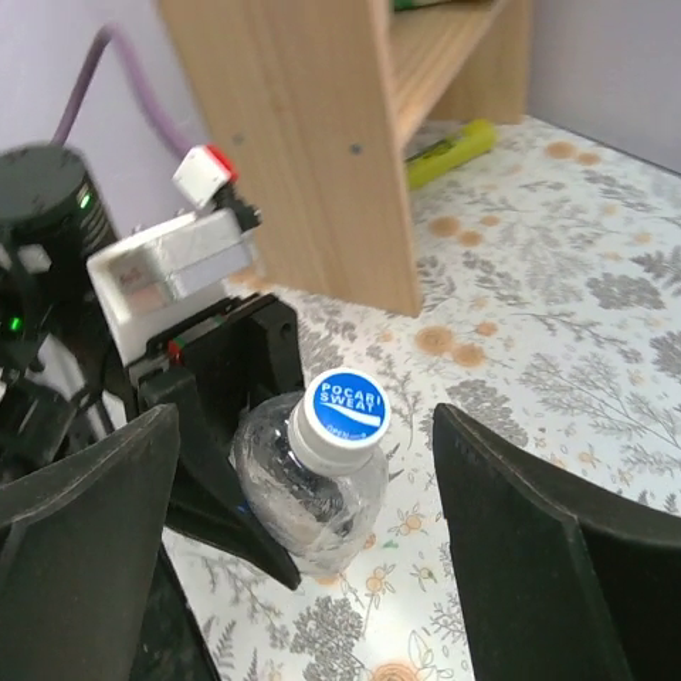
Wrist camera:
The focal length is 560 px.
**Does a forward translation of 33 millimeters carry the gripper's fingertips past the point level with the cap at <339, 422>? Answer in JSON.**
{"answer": true}

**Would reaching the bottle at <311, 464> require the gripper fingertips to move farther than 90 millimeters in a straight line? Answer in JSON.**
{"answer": false}

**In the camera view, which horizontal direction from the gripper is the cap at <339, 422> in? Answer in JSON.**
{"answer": "right"}

